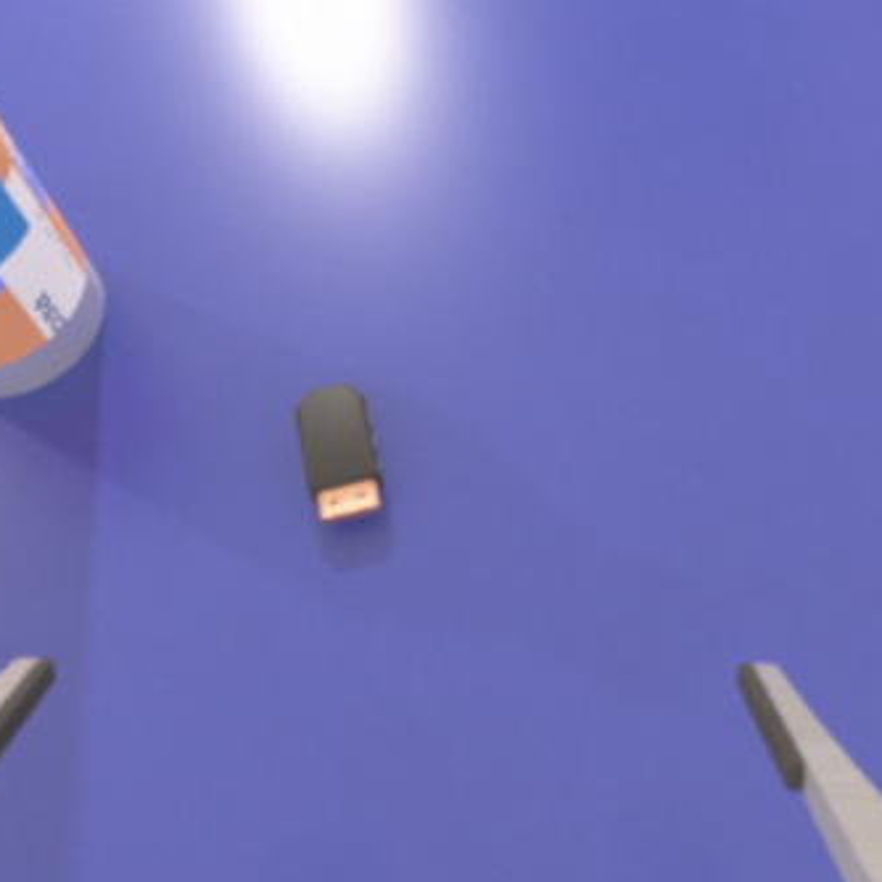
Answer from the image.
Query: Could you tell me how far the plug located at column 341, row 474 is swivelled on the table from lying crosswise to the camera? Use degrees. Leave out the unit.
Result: 78
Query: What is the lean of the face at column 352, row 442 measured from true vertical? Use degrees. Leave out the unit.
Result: 89
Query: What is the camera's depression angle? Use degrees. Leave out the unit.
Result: 61
